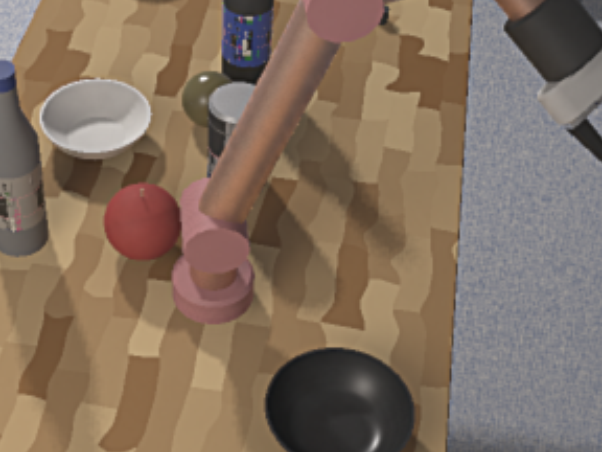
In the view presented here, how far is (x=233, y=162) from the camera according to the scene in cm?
114.4

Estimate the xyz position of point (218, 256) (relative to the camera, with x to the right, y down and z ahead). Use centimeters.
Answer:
(-7.9, 2.9, 120.6)

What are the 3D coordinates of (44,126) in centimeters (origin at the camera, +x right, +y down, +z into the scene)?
(-29.1, -11.2, 141.1)

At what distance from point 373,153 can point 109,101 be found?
31.6cm

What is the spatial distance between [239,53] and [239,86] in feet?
0.49

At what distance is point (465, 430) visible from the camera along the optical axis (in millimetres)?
2053

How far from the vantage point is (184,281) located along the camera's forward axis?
126.3 centimetres

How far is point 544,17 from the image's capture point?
1.18 metres

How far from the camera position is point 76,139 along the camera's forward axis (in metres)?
1.44

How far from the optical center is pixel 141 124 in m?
1.44

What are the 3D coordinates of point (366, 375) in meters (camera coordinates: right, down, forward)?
(0.062, 0.142, 1.214)

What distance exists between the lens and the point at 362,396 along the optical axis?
1.21 meters

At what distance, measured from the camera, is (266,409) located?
3.804ft

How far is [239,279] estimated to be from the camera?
4.166 feet
